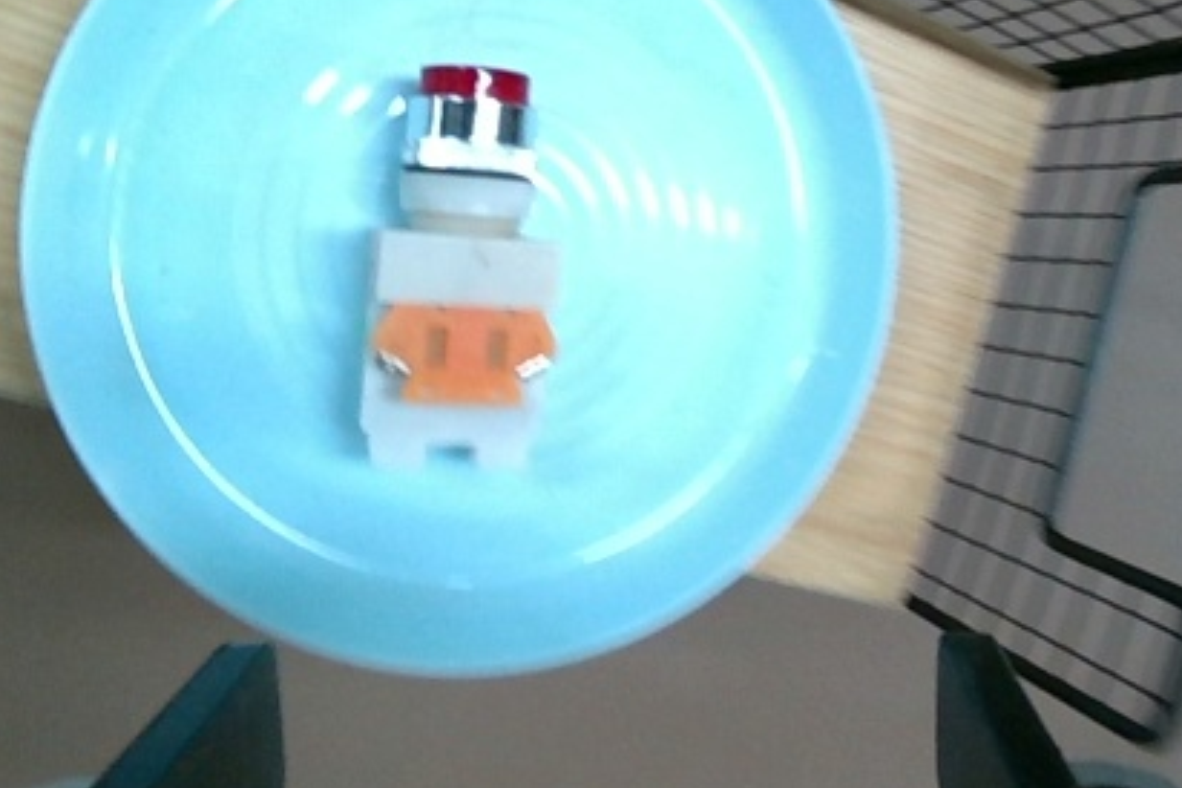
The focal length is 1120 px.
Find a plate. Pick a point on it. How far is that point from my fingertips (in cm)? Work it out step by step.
Where the fingertips would meet: at (614, 663), depth: about 16.4 cm
Plate: at (211, 159), depth: about 22.8 cm
Ahead = object depth - fingertip depth = 22.8 - 16.4 = 6.4 cm
Right of the fingertips: about -8.7 cm
Down from the fingertips: about -7.9 cm
Distance = sqrt(ahead^2 + right^2 + down^2) = sqrt(6.4^2 + (-8.7)^2 + (-7.9)^2) = 13.4 cm
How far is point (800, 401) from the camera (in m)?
0.271
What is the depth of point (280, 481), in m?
0.230
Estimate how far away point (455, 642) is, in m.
0.236
